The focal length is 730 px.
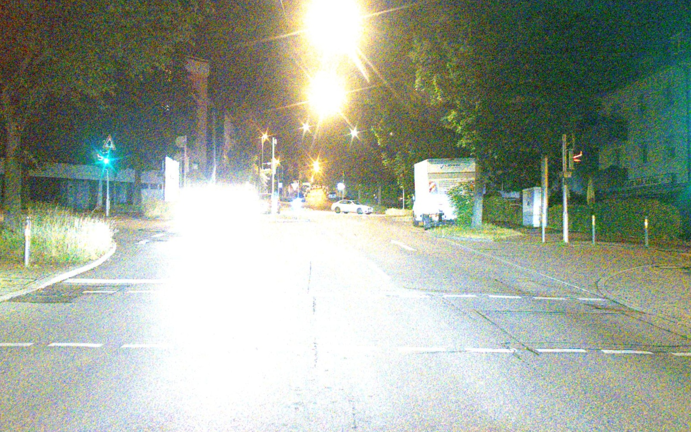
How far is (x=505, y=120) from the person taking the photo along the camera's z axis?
86.0 ft

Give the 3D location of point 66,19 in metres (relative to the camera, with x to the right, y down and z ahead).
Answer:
(-6.88, -4.61, 17.75)

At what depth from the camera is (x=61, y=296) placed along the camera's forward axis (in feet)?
35.5

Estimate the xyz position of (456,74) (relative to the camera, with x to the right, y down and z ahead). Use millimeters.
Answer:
(3993, -4851, 26160)

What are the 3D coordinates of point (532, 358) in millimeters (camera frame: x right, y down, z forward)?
(1784, 1293, 7039)

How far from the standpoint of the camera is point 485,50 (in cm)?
2768

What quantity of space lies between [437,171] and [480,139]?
11.2 ft

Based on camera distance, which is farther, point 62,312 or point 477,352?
point 62,312

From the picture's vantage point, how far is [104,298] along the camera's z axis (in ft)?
35.1

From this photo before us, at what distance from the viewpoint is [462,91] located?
2704 centimetres

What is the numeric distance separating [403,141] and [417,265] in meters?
28.9

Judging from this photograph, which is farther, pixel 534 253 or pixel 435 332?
pixel 534 253

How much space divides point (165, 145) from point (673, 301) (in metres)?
42.2

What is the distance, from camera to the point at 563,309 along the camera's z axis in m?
10.3

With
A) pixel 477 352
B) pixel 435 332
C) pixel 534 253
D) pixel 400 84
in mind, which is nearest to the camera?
pixel 477 352

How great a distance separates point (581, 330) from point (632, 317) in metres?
1.44

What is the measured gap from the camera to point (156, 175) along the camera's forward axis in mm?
63327

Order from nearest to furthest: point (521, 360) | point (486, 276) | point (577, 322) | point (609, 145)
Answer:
1. point (521, 360)
2. point (577, 322)
3. point (486, 276)
4. point (609, 145)

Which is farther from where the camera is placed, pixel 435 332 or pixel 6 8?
pixel 6 8

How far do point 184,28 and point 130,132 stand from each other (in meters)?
29.9

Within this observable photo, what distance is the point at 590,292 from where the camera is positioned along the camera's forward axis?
39.9 ft

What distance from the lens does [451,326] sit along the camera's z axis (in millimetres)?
8734

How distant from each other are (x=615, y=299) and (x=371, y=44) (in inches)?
1359
